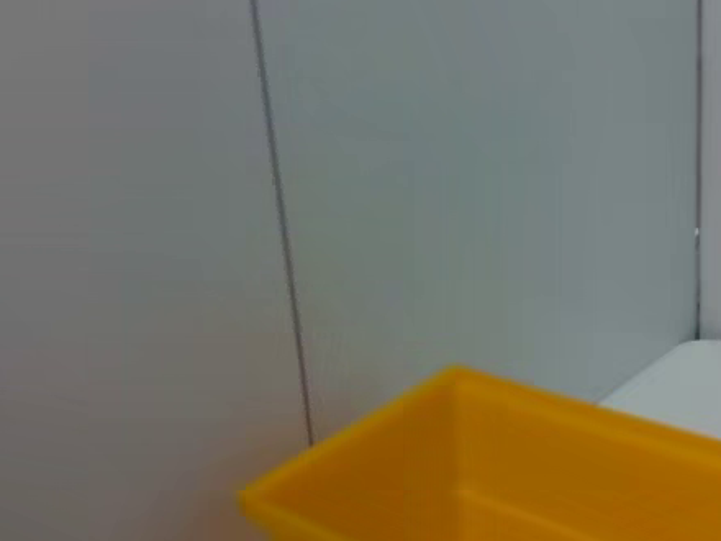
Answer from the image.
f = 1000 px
Input: please estimate depth for point 415,402
Tell me briefly.
Output: Roughly 0.46 m from the viewpoint.
Input: Quick one: depth of point 12,250? Tell me briefly.
Output: 0.35 m.
Input: please estimate depth for point 133,504
Tell me briefly.
Output: 0.41 m or so.
Input: Which one is closer to the lens, point 148,0 or point 718,189, in this image? Tell me briefly.
Output: Should be point 148,0.
Input: From the camera, how far is point 222,425? Tell me briefly.
Output: That's 0.44 m.
